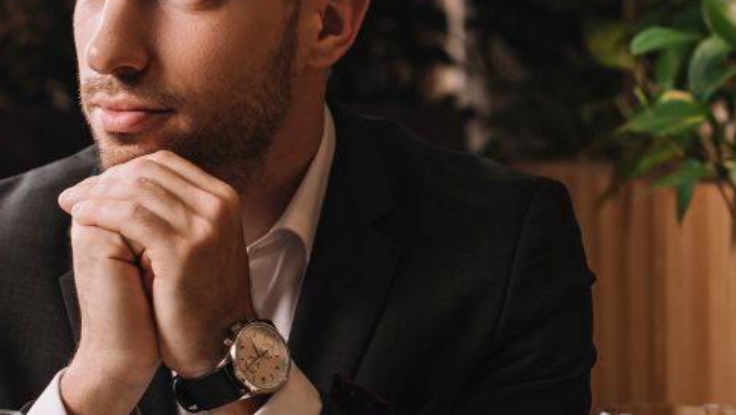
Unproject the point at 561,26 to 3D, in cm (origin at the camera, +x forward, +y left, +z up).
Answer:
(404, -45, 42)

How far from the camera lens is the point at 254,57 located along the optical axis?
1469mm

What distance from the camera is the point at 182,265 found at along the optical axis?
1267mm

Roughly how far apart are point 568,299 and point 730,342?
33 centimetres

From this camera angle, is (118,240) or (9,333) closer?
(118,240)

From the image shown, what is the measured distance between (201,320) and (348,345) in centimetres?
29

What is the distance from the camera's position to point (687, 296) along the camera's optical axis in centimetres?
207

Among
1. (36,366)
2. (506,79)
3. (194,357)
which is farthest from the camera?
(506,79)

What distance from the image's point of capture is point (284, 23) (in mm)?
1513

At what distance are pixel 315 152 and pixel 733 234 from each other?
452mm

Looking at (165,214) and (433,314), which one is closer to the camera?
(165,214)

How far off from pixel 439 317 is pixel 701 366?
0.58 m

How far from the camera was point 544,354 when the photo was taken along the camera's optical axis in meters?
1.57

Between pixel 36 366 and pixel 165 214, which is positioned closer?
pixel 165 214

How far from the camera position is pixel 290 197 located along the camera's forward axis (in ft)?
5.41

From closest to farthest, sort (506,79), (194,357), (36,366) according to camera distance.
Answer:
(194,357)
(36,366)
(506,79)

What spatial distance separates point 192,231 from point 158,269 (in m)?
0.04

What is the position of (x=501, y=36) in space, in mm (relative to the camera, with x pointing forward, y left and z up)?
(4066, -315, 402)

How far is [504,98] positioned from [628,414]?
3748mm

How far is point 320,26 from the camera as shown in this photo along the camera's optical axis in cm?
157

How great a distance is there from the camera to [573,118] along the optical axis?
332 centimetres

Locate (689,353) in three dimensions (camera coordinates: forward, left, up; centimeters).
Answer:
(207, -39, -17)

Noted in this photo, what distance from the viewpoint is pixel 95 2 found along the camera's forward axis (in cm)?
144
